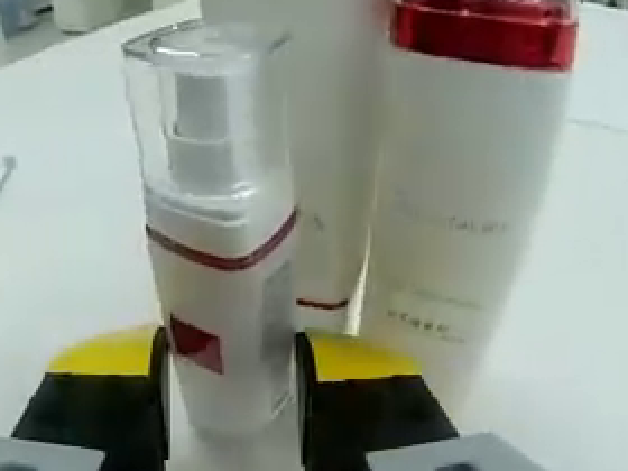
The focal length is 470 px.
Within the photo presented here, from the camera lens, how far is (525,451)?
14.1cm

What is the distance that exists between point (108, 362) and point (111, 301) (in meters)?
0.11

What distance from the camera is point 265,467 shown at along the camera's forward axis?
140 millimetres

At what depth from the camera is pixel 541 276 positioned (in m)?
0.21

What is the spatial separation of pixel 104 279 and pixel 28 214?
7.7cm

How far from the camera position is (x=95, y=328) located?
0.586 ft

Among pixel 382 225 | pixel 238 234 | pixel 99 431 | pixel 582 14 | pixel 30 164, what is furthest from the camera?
pixel 582 14

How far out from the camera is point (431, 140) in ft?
0.30

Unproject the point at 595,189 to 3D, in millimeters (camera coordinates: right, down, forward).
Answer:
(176, -18, 259)

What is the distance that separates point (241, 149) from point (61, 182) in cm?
22.0

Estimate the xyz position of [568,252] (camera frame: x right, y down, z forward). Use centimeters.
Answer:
(12.9, 1.5, 21.7)

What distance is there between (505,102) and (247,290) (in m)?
0.06

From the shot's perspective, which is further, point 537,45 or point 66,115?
point 66,115

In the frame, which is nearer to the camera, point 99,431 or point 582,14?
point 99,431

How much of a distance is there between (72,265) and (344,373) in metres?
0.16

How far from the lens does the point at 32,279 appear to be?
19.5 centimetres

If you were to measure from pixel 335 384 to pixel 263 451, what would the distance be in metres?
0.07

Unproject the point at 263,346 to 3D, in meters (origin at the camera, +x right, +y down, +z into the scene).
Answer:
(-0.011, 0.027, 0.113)

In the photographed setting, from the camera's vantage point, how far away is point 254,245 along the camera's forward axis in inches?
3.69

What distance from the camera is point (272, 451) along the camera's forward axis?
14.5 cm

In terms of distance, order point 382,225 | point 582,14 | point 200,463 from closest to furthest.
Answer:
point 382,225 → point 200,463 → point 582,14

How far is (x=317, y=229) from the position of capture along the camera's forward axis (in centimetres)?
13.2

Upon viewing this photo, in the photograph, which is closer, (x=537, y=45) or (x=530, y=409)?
(x=537, y=45)
